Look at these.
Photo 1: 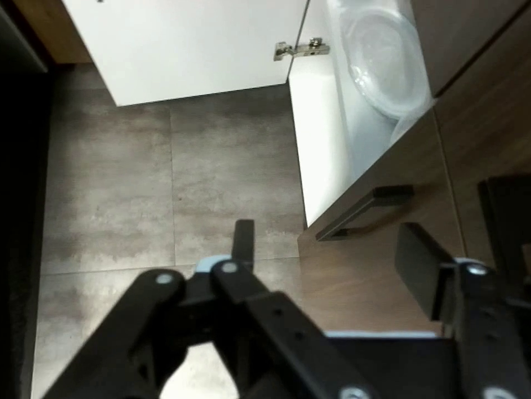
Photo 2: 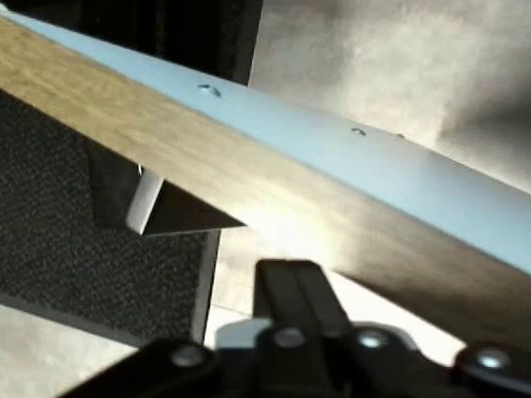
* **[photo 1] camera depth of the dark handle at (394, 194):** 349 mm.
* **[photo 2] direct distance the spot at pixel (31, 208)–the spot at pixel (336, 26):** 485 mm.
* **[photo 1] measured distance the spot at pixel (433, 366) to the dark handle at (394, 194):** 274 mm.
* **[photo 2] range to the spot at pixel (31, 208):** 1009 mm.
